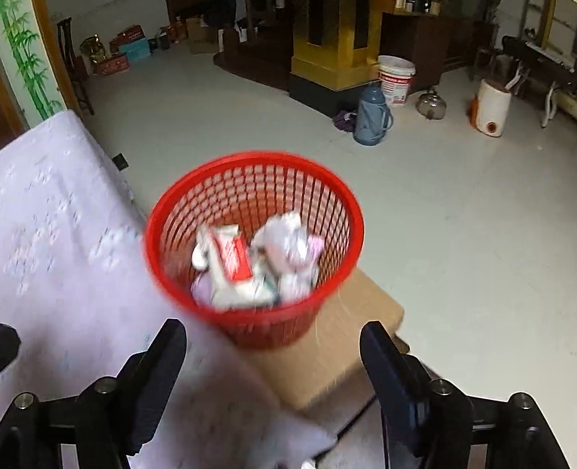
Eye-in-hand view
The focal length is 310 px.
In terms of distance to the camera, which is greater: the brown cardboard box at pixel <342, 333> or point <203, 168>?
brown cardboard box at pixel <342, 333>
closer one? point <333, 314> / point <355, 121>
point <333, 314>
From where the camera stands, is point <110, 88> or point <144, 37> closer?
point <110, 88>
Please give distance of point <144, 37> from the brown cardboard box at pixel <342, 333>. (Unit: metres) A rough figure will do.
4.4
